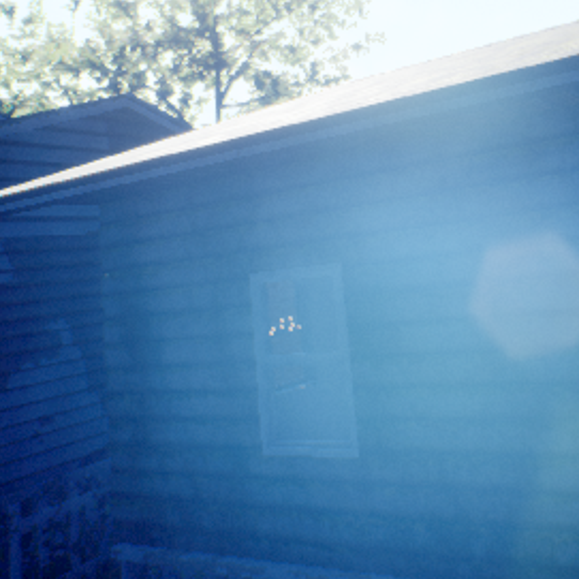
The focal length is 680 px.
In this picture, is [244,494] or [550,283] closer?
[550,283]

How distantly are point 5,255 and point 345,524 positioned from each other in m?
6.88

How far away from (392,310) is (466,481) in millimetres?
1401

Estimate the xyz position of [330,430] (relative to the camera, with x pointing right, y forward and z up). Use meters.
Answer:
(0.67, 10.44, -1.93)

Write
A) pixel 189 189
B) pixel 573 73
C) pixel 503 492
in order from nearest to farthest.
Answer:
pixel 573 73, pixel 503 492, pixel 189 189

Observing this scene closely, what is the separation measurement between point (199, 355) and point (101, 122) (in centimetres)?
633

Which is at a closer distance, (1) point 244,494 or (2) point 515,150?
(2) point 515,150

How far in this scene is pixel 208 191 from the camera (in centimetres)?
693

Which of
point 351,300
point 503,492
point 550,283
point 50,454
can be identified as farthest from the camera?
point 50,454

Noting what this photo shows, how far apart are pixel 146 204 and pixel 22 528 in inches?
169

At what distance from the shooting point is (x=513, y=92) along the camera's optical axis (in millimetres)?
3567

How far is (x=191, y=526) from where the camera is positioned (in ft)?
24.1

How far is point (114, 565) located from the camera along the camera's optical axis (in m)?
10.4

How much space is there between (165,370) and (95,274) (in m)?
4.89

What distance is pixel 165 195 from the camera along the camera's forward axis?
733 centimetres

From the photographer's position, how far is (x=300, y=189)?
6.20 meters

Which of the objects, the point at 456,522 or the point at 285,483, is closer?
the point at 456,522

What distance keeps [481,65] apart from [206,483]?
465 cm

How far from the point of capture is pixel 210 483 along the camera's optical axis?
282 inches

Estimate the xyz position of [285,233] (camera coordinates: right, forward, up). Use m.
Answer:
(-0.01, 6.35, 0.53)

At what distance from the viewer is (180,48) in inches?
1355

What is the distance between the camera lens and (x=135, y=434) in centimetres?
780

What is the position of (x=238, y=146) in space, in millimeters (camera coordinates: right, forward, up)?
(-346, 4910, 1023)
